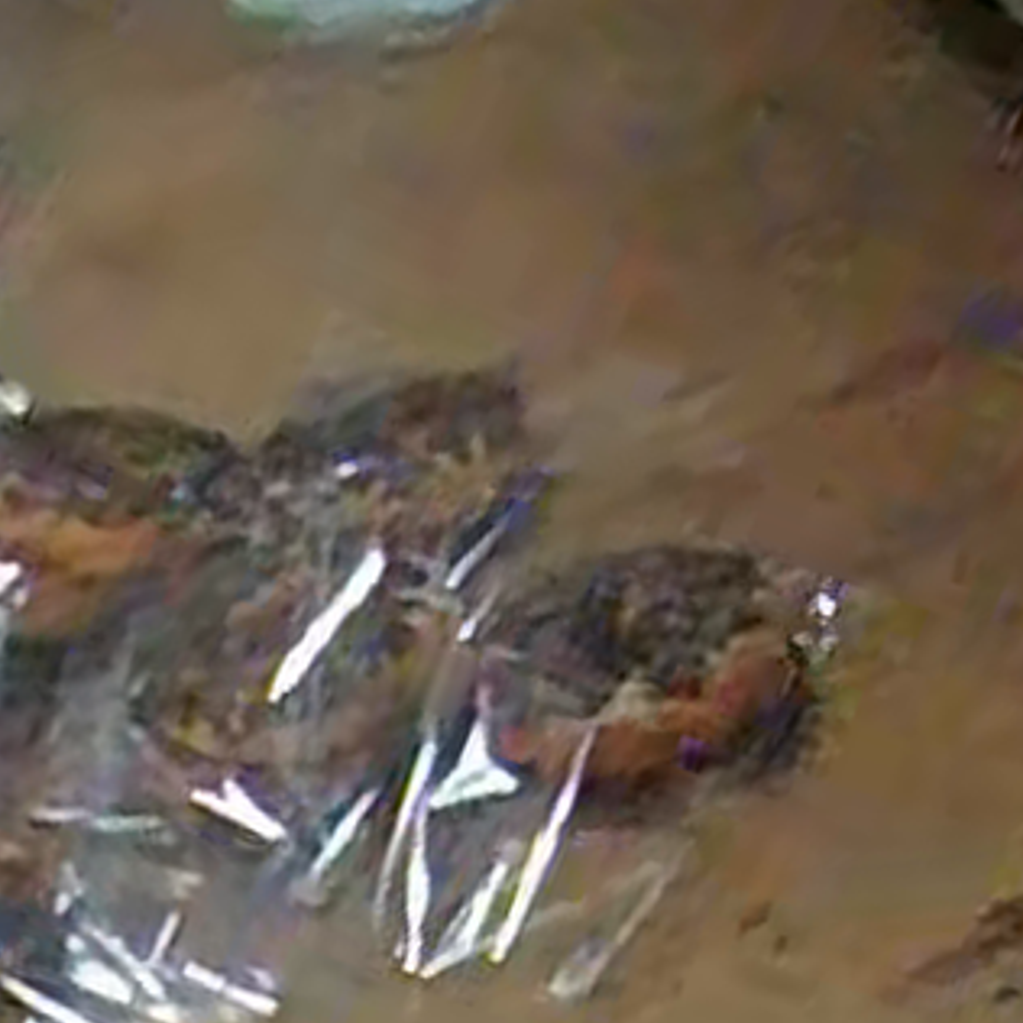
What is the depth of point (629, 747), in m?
0.679
